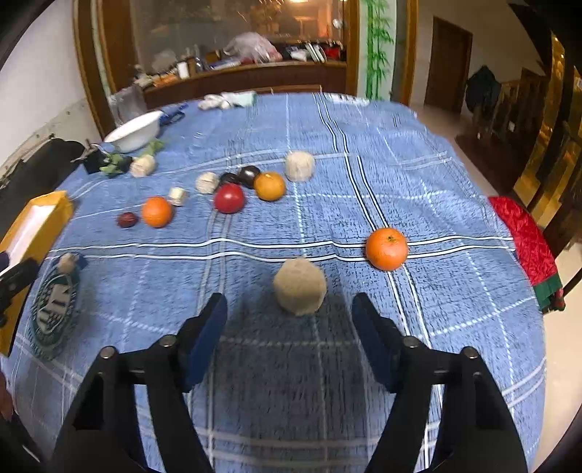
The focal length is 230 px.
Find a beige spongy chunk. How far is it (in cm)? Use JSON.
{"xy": [300, 285], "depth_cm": 13.5}
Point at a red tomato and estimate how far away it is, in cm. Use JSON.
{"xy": [229, 197], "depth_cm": 21.2}
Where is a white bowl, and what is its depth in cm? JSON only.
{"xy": [140, 130], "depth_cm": 34.7}
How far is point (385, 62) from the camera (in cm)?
71.5
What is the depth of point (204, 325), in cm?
8.3
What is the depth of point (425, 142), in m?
0.29
